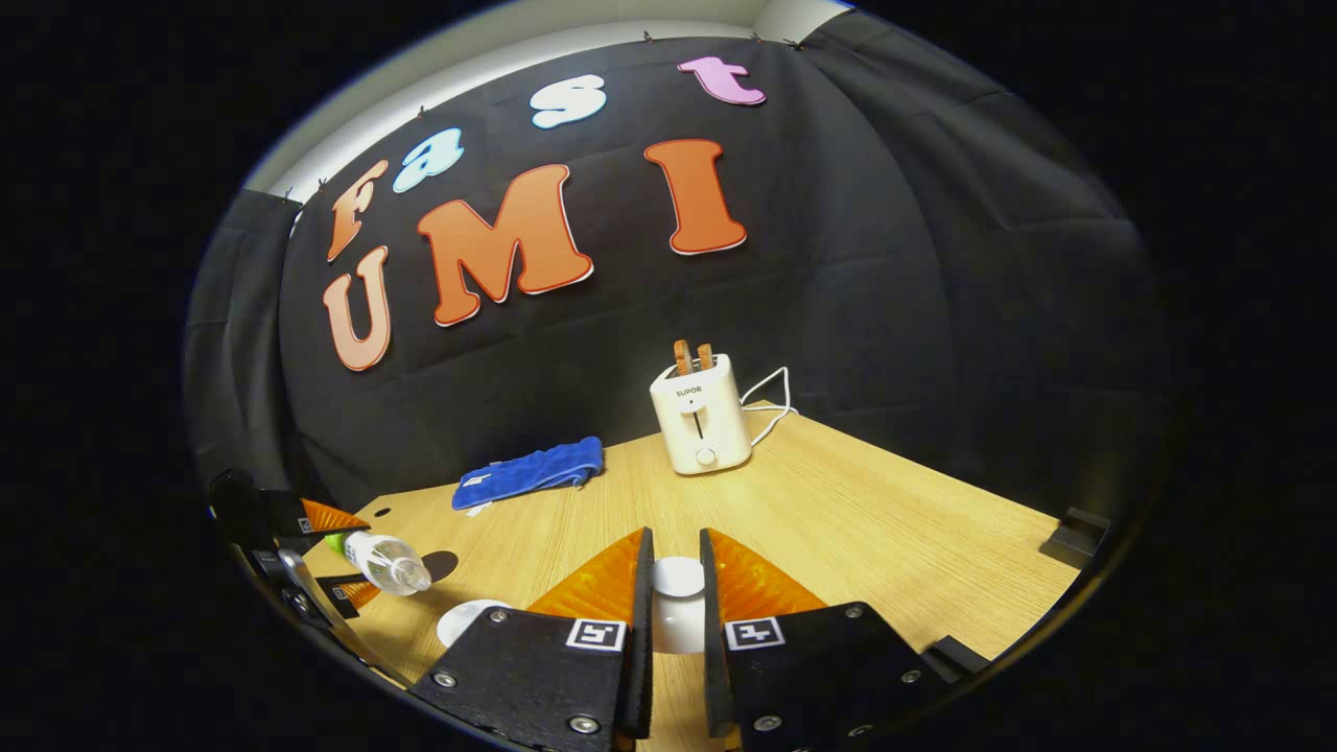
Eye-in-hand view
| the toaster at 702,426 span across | 0.112m |
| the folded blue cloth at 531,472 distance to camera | 0.570m |
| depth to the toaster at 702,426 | 0.433m |
